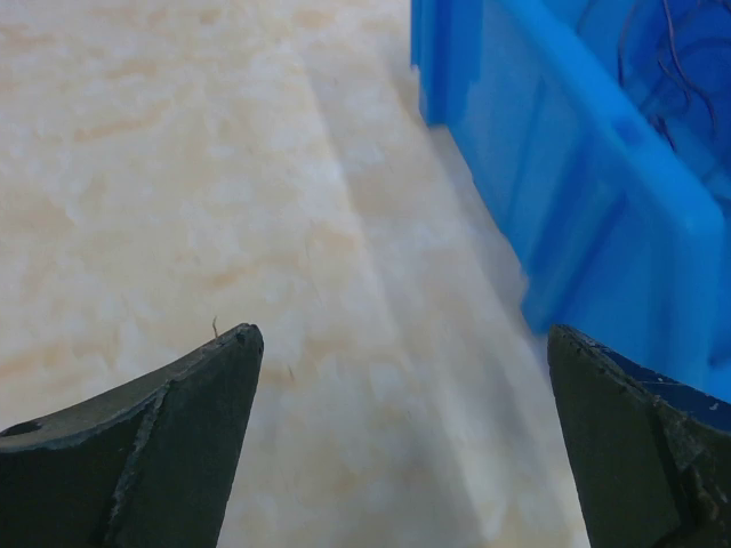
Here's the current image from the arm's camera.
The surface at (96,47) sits 348 millimetres from the camera.
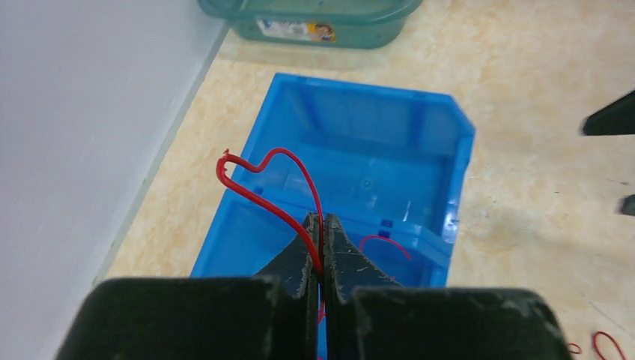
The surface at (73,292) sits 464 millimetres from the camera.
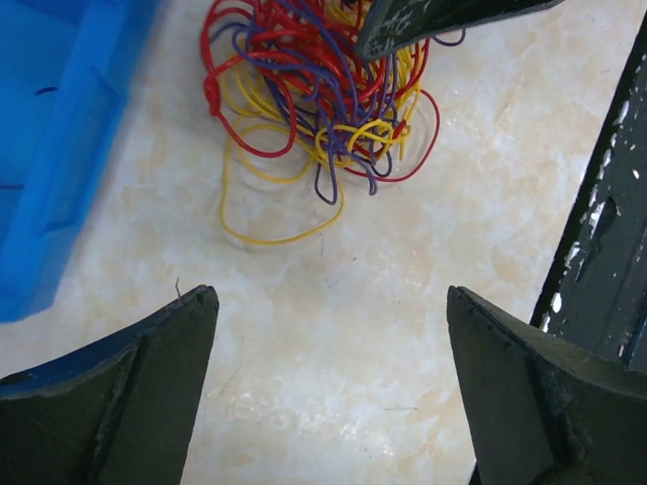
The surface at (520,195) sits 263 millimetres from the camera.
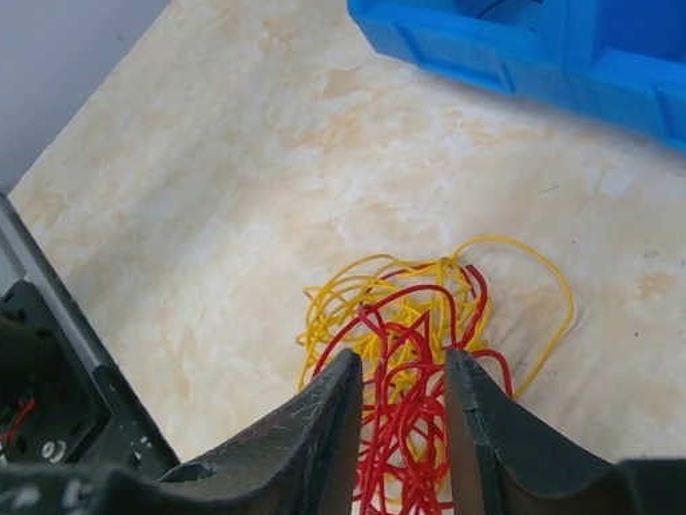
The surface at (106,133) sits 575 millimetres from the camera.
